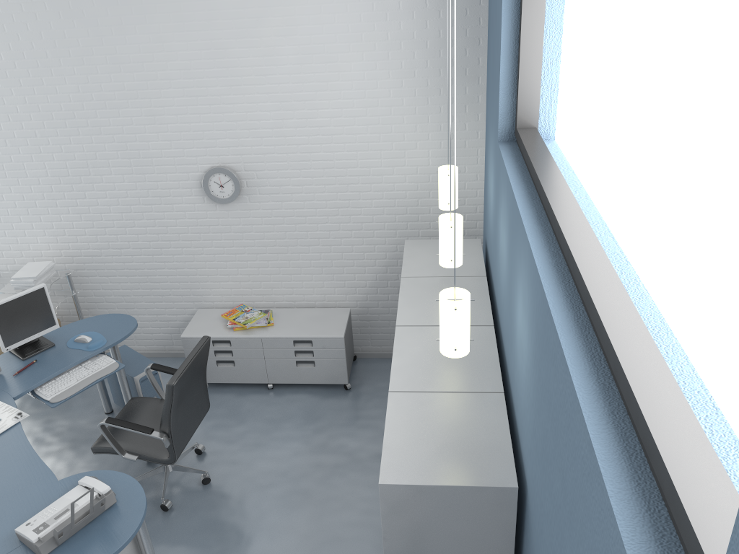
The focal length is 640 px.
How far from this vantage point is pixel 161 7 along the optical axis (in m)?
4.16

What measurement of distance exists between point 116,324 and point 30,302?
567 millimetres

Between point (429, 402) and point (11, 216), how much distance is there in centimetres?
385

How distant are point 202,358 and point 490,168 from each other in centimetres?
210

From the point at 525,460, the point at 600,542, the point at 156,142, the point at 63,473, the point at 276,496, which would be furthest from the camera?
the point at 156,142

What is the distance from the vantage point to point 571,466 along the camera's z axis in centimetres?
157

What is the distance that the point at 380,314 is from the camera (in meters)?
5.06

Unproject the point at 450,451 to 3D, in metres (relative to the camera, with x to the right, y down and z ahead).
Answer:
(0.33, 0.70, 2.57)

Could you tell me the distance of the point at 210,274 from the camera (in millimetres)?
5038

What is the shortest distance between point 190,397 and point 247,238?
1.47 meters

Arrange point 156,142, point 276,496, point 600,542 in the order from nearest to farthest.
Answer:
point 600,542 < point 276,496 < point 156,142

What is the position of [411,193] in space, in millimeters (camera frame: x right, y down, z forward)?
(302, -596, 4576)

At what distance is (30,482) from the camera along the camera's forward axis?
310cm

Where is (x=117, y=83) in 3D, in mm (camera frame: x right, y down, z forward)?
(-1733, -1335, 4409)

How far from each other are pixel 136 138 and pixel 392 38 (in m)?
1.95

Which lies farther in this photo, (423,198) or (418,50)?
(423,198)

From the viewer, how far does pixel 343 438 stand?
4.37m

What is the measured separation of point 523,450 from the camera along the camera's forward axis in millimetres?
2485

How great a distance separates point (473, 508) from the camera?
2.44 metres

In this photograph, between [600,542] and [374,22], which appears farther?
[374,22]

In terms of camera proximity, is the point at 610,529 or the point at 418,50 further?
the point at 418,50

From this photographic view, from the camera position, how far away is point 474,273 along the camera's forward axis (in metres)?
3.94

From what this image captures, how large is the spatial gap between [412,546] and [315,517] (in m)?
1.34
